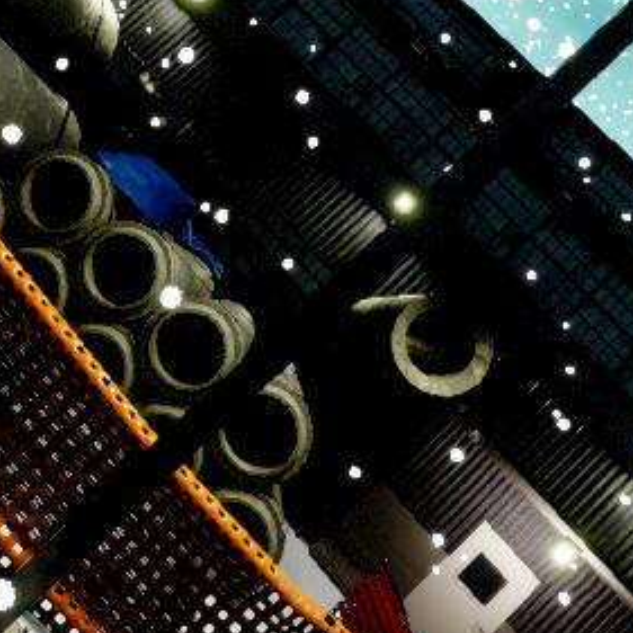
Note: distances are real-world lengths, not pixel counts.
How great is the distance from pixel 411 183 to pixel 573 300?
353cm

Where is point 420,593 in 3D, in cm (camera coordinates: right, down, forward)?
(186, 506, 1571)

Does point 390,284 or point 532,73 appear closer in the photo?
point 390,284

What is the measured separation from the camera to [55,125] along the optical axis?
10075mm

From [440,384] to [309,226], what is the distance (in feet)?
19.0

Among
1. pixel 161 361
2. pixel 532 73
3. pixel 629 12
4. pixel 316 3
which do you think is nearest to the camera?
pixel 629 12

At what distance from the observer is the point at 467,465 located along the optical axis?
15.7 metres

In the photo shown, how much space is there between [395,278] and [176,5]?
6.74 m

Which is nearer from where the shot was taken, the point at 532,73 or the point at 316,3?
the point at 316,3

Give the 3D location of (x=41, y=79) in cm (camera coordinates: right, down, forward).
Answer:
(-410, -352, 990)

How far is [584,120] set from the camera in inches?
658

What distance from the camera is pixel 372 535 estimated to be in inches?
614

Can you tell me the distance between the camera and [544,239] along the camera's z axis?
45.3ft

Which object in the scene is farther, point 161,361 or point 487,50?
point 487,50

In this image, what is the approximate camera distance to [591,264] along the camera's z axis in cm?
1386

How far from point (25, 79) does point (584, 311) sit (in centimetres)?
1038

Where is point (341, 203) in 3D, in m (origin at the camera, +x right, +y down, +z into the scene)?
(0.43, -2.17, 13.41)

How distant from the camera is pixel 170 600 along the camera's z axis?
465 cm

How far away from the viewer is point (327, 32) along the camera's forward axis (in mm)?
13462

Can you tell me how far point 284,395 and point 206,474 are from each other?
1.19 metres

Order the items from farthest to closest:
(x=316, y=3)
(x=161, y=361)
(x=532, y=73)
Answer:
(x=532, y=73) → (x=316, y=3) → (x=161, y=361)

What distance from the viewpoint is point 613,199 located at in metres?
16.9

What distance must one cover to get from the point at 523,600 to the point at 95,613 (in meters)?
12.8
